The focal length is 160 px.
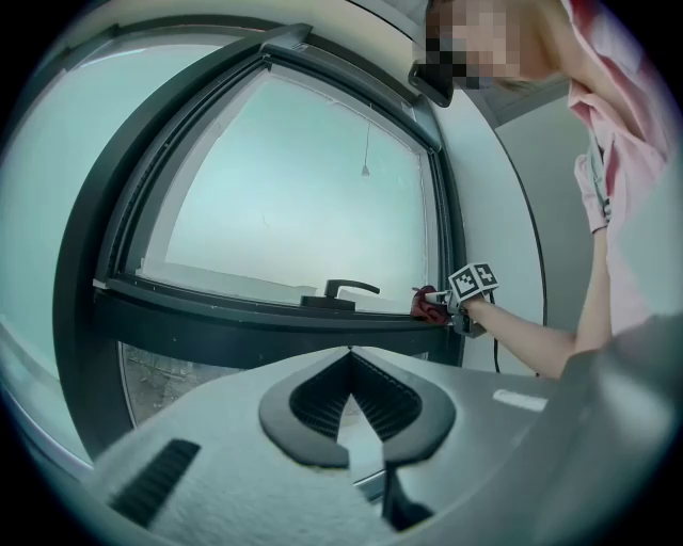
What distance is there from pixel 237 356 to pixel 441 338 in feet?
1.790

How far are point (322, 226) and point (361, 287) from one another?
0.167 m

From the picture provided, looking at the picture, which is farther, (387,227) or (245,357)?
(387,227)

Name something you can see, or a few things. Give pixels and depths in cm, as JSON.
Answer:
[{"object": "cloth", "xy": [426, 304], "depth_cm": 42.0}]

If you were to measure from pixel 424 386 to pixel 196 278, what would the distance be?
0.354 m

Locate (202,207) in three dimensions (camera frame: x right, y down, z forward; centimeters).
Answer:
(-28.1, -12.4, 24.7)

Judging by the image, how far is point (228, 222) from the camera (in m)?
0.272

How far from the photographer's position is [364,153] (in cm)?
47.0

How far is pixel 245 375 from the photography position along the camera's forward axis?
0.067m

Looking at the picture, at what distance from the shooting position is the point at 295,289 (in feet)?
1.052

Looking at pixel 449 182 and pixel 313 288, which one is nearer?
pixel 313 288

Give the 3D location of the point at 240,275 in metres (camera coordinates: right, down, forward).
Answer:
(-0.196, 0.011, 0.275)

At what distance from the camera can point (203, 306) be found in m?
0.176

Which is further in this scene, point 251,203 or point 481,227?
point 481,227

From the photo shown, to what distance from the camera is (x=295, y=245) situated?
0.333m

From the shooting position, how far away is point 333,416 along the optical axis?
0.270 ft

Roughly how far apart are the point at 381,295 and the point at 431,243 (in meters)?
0.303

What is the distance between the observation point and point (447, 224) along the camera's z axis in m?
0.519
